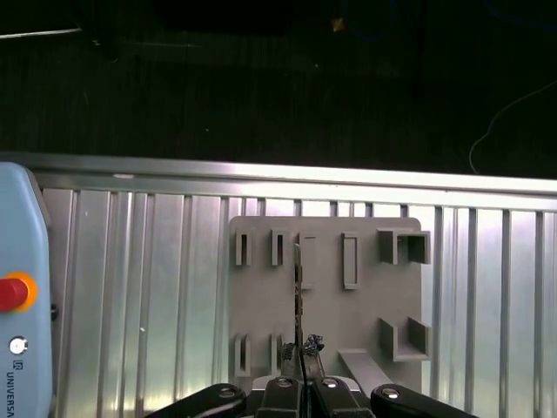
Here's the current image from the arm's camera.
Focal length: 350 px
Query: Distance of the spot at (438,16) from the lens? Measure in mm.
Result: 1225 millimetres
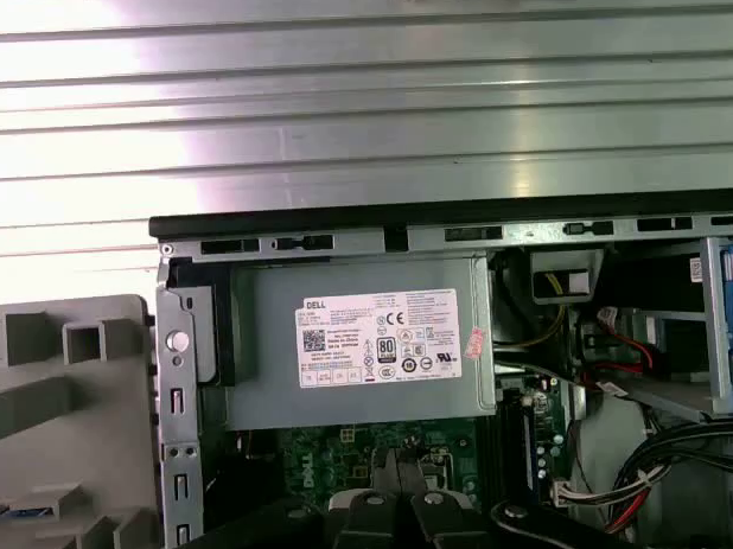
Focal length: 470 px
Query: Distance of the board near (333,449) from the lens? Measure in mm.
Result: 360 millimetres
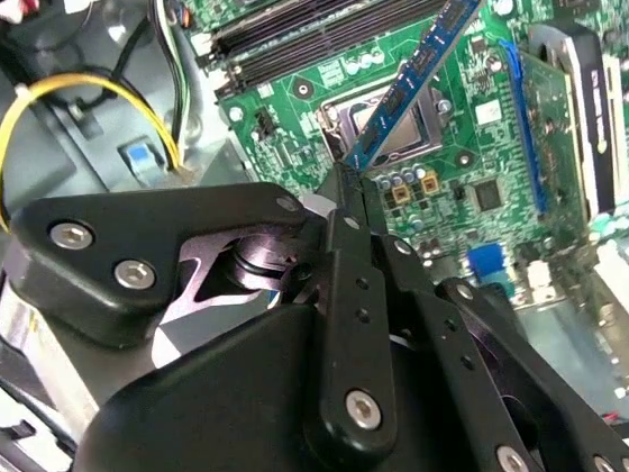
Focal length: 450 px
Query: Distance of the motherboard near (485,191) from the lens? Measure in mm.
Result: 280 millimetres
